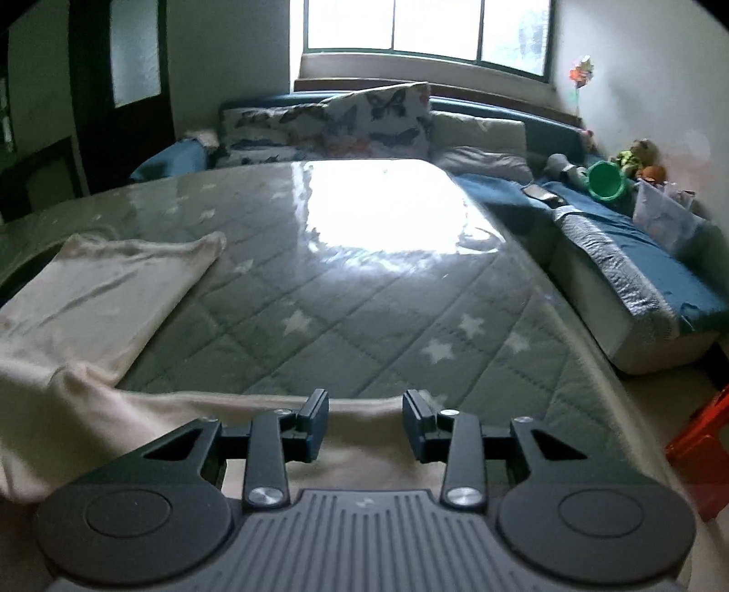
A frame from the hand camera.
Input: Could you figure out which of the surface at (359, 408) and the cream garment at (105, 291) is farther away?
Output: cream garment at (105, 291)
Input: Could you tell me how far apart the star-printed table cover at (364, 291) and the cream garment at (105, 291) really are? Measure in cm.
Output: 24.3
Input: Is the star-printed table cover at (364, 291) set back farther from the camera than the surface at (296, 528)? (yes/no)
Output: yes
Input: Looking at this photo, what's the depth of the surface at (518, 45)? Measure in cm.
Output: 195.2
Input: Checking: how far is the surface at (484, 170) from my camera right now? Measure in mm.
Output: 1555
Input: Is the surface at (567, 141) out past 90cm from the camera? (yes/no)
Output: yes
